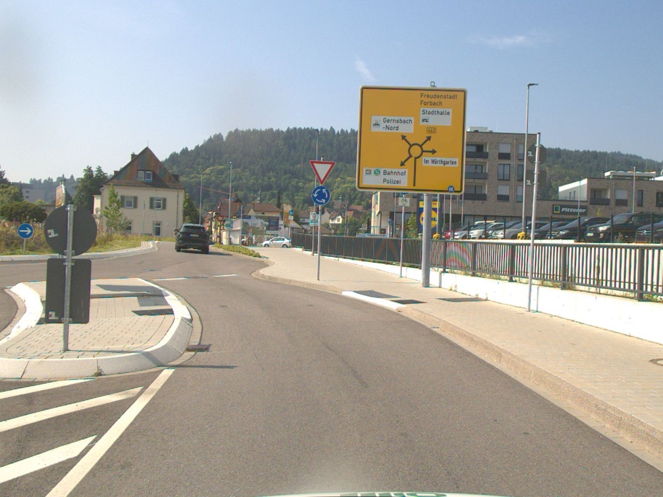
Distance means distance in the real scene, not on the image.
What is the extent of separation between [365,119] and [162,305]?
8533 millimetres

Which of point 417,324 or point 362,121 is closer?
point 417,324

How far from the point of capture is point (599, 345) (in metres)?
8.77

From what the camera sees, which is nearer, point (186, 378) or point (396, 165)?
point (186, 378)

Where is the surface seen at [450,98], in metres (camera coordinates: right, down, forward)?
(3.43, -4.12, 19.12)

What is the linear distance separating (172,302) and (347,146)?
7.34 m

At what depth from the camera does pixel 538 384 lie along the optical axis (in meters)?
6.97

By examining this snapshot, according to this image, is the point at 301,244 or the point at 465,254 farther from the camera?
the point at 301,244

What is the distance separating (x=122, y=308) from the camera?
43.5ft

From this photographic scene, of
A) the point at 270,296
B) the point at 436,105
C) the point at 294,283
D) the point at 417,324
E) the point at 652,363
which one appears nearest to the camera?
the point at 652,363

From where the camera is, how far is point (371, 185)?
63.5 feet

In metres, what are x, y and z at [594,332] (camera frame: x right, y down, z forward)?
(3.96, 1.21, 9.95)

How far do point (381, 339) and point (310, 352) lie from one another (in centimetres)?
144

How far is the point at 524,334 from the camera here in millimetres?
9477

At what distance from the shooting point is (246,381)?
7163mm

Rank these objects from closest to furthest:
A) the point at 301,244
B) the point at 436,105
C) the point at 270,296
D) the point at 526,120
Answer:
the point at 270,296, the point at 436,105, the point at 526,120, the point at 301,244

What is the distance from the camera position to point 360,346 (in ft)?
30.4

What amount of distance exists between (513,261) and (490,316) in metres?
3.38

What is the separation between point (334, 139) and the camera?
19468 millimetres

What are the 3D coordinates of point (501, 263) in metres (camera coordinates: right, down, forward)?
(3.84, 0.32, 15.04)

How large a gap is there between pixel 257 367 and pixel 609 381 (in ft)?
12.6

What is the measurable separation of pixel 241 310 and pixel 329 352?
16.4 feet

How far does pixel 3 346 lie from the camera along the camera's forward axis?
27.8 feet
